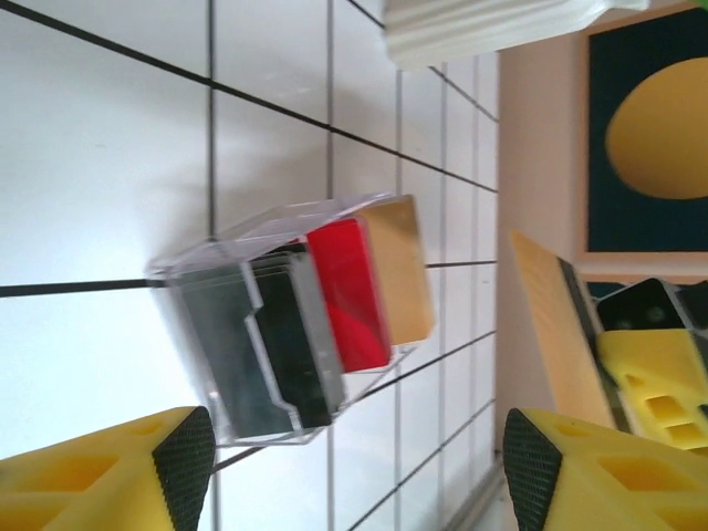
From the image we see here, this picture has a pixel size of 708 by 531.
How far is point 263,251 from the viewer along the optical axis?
192 millimetres

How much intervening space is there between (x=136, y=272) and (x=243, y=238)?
0.194 feet

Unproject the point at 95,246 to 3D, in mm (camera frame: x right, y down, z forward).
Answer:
(-105, -9, 178)

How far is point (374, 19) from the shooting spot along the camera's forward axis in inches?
13.71

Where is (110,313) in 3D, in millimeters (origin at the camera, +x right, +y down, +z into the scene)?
(-102, 19, 183)

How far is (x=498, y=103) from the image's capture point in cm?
63.0

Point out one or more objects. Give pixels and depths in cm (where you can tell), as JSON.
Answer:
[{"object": "tan card", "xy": [398, 271], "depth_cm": 24.6}, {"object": "clear plastic rack", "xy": [183, 271]}, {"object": "credit cards", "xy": [350, 292], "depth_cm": 23.0}]

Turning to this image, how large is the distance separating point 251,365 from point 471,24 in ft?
0.947

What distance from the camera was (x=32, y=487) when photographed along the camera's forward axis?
2.44 inches

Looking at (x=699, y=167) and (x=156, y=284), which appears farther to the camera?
(x=699, y=167)

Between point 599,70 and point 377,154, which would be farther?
point 599,70

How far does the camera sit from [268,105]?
25.5cm

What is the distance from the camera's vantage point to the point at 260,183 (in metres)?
0.252

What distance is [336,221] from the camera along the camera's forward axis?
0.220m

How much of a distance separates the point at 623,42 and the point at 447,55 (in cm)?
40.4

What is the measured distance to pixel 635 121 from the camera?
0.588 m

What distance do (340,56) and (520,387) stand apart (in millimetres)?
553
